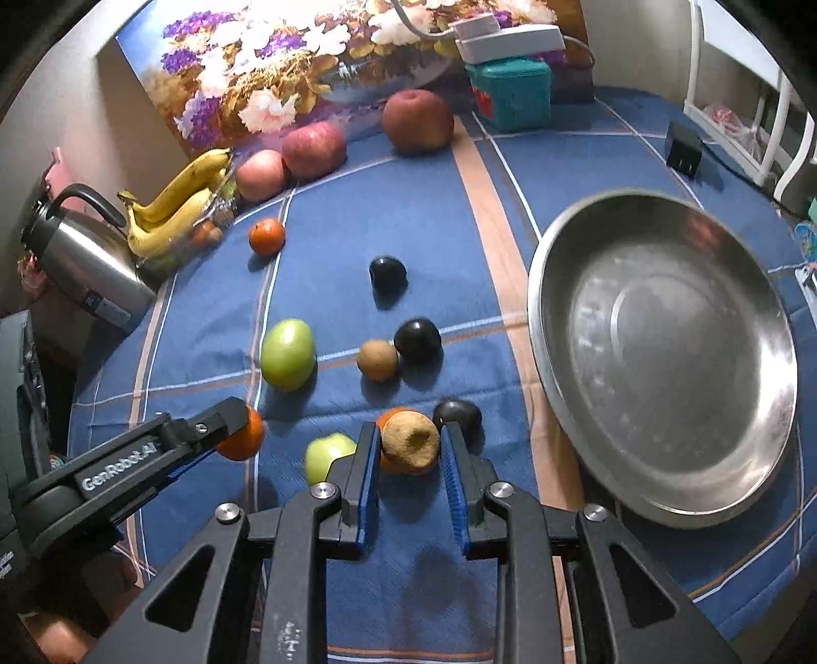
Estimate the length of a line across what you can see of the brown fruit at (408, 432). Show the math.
Physical size ≈ 2.6 cm
Edge pixels: (408, 409), (408, 474)
Apparent size = 474 - 409 = 65 px
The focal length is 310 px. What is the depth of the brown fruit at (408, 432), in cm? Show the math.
Depth = focal length * physical size / apparent size = 310 * 2.6 / 65 = 12.4 cm
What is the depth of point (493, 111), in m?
0.26
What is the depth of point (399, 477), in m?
0.18
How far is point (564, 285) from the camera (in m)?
0.18
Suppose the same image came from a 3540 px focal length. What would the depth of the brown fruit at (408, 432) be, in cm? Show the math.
Depth = focal length * physical size / apparent size = 3540 * 2.6 / 65 = 141.6 cm
